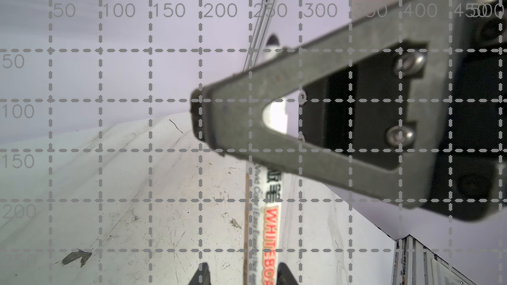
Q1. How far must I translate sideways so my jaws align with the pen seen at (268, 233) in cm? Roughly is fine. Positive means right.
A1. 1

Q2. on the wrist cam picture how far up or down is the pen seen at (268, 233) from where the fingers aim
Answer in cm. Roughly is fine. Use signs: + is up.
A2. 4

